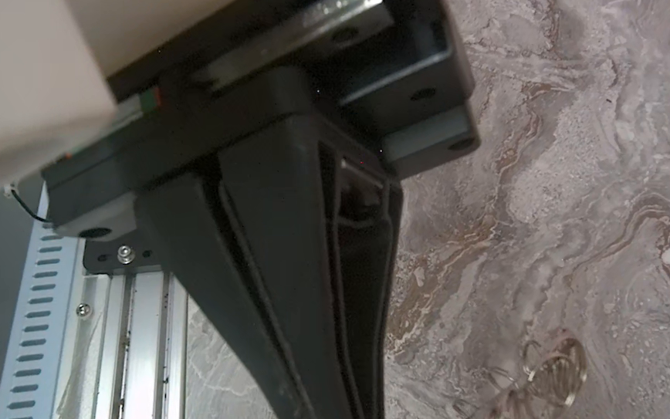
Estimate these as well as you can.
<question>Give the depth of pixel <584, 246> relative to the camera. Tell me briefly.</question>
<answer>Maybe 0.427 metres.</answer>
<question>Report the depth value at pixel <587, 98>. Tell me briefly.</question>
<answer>0.522 metres or so.</answer>
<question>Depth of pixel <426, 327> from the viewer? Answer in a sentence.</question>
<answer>Its depth is about 0.384 metres.</answer>
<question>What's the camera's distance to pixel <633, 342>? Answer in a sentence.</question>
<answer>Pixel <633, 342> sits about 0.379 metres away.</answer>
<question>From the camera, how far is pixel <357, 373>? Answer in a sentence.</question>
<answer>That's 0.130 metres.</answer>
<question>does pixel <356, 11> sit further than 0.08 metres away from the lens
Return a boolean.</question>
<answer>True</answer>
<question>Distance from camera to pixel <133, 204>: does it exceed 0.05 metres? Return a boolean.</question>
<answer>True</answer>
